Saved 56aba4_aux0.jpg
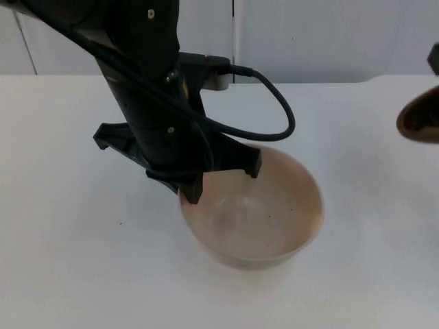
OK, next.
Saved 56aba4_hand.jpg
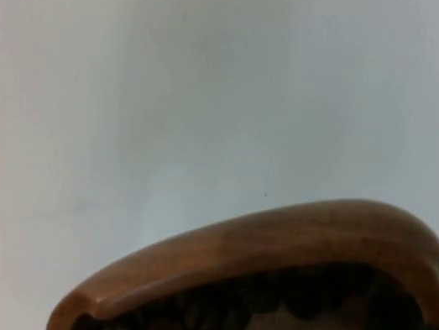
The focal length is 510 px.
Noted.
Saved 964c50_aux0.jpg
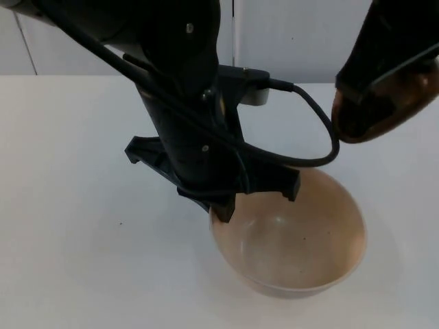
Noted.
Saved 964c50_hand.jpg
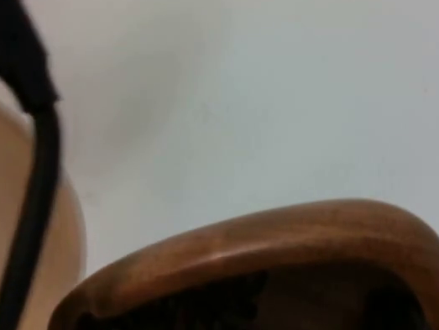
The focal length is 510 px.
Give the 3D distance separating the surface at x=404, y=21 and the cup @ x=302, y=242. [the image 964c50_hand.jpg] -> ~18.2 inches
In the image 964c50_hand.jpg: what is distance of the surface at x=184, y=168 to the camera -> ~14.7 inches
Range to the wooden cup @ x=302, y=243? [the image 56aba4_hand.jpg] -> ~4.0 inches
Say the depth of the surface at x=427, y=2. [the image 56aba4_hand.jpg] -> ~12.6 inches
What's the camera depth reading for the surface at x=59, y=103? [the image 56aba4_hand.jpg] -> ~12.2 inches
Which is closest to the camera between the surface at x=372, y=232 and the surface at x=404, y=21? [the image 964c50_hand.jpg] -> the surface at x=372, y=232
